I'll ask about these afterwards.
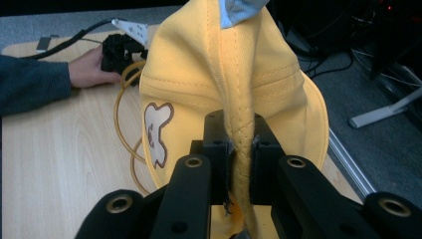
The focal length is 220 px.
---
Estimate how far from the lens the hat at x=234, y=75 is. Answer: 3.2 inches, roughly.
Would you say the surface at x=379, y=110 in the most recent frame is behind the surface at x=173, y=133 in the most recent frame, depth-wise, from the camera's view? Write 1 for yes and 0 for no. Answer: 1
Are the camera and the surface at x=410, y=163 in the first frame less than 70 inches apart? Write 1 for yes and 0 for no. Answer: 1
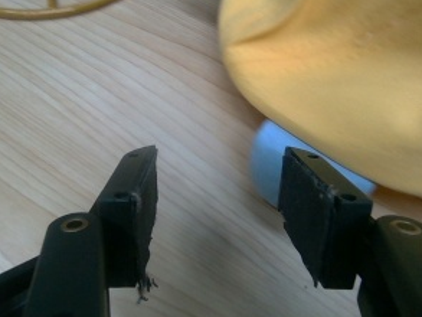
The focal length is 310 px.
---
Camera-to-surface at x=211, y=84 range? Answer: 6.7 inches or so.
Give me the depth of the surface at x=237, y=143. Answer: 6.1 inches.
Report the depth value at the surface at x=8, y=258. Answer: It's about 4.6 inches away.
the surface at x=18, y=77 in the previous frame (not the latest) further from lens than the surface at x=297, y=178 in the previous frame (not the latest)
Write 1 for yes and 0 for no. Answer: 1
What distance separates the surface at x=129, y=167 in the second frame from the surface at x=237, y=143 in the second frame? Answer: Roughly 3.1 inches.
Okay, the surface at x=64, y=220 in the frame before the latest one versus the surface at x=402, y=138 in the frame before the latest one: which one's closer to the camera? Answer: The nearer one is the surface at x=64, y=220 in the frame before the latest one.
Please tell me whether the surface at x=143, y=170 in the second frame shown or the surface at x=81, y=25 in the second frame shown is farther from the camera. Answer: The surface at x=81, y=25 in the second frame shown.
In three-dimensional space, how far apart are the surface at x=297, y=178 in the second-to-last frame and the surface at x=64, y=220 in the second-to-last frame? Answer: 16.1 inches
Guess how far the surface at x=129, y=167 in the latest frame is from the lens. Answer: 3.3 inches.
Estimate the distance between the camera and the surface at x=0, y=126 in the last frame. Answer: The camera is 5.6 inches from the surface at x=0, y=126 in the last frame.
